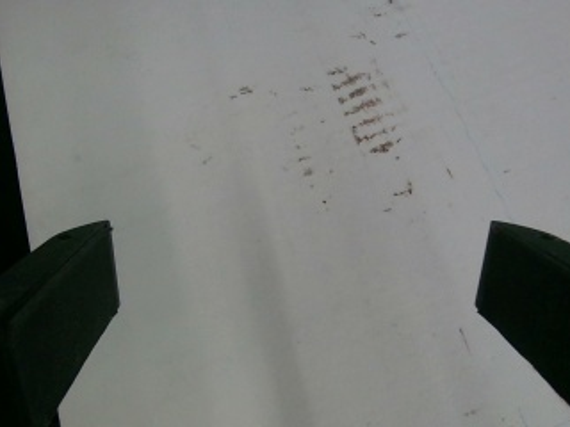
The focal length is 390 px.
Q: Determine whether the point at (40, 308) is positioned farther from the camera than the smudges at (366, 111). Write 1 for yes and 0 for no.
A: 0
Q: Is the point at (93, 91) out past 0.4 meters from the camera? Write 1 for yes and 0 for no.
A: 0
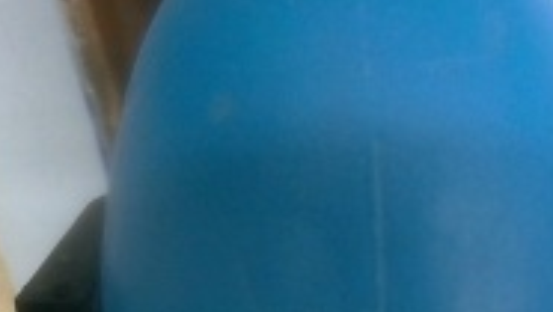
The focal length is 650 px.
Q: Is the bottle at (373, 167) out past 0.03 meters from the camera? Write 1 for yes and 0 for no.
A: 1
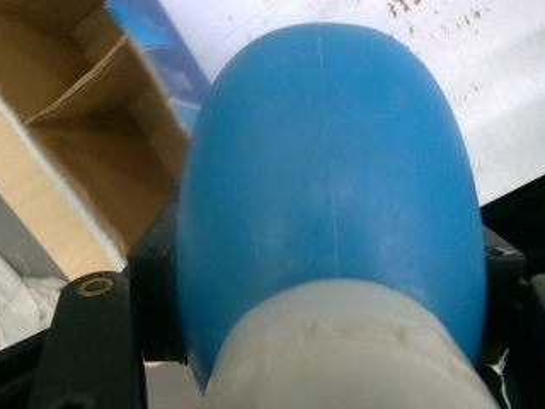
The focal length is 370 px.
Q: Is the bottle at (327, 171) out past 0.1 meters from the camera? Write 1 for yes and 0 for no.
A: 0
